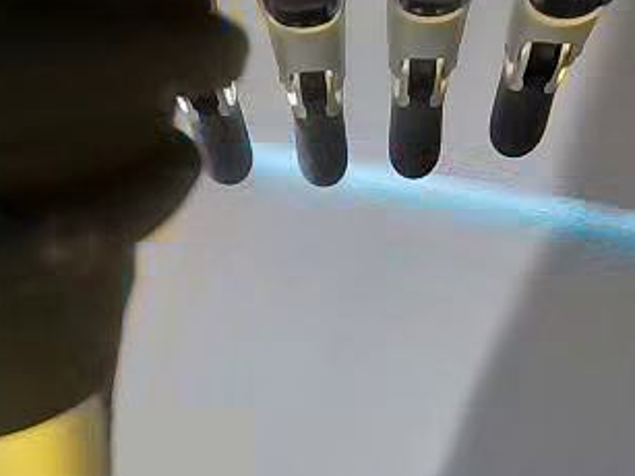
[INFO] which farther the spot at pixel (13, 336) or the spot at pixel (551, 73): The spot at pixel (551, 73).
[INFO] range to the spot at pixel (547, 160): 76 centimetres.
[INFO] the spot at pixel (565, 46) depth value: 12 centimetres.
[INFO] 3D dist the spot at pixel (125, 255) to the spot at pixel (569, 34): 9 centimetres.
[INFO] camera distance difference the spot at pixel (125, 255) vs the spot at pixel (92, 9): 2 centimetres.
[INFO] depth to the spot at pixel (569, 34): 12 centimetres.
